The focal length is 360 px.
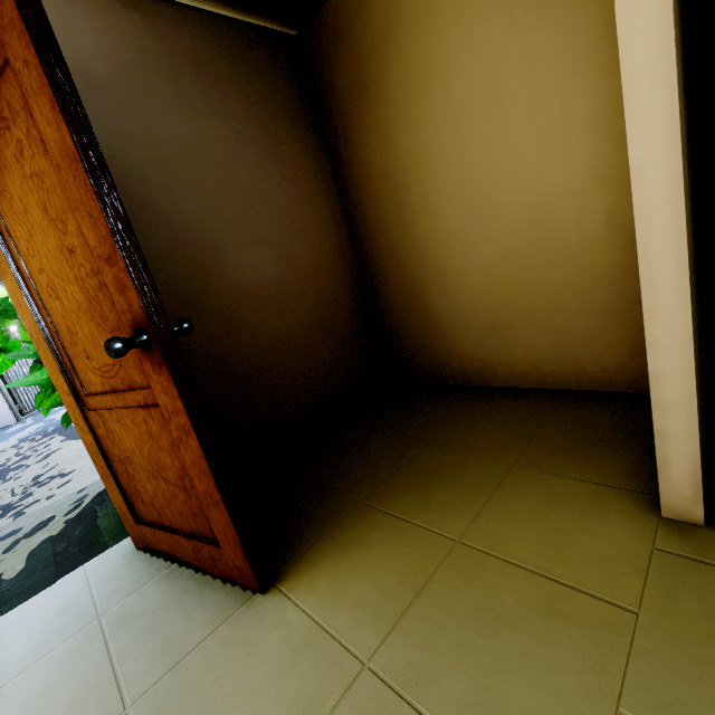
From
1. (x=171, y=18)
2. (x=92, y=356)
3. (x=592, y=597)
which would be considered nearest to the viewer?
(x=592, y=597)

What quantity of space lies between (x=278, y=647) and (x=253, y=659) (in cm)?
8

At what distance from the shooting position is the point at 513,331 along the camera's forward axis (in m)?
2.29

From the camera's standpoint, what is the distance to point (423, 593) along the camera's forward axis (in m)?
1.14

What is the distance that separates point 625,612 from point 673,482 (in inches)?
17.2

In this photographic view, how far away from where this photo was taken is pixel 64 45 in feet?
5.65

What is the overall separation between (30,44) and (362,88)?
2001 millimetres

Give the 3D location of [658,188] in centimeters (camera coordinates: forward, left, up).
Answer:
(90, -76, 43)

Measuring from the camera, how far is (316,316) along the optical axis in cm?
271

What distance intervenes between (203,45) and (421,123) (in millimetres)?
1406

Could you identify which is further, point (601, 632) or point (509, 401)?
point (509, 401)

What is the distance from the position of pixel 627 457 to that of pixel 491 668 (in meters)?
1.04

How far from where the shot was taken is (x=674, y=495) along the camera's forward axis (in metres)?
1.12

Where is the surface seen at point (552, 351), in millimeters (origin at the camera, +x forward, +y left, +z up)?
(2162, -1179, 37)

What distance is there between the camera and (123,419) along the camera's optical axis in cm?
143

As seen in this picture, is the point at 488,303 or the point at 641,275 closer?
the point at 641,275

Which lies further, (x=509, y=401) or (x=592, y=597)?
(x=509, y=401)

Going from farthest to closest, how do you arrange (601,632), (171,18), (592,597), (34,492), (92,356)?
(34,492)
(171,18)
(92,356)
(592,597)
(601,632)

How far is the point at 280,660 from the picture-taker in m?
1.06

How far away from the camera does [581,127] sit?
170cm

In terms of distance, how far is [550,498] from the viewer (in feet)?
4.50

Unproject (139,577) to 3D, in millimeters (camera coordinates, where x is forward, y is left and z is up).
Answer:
(1600, 977, -982)

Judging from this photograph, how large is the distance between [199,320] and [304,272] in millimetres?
857
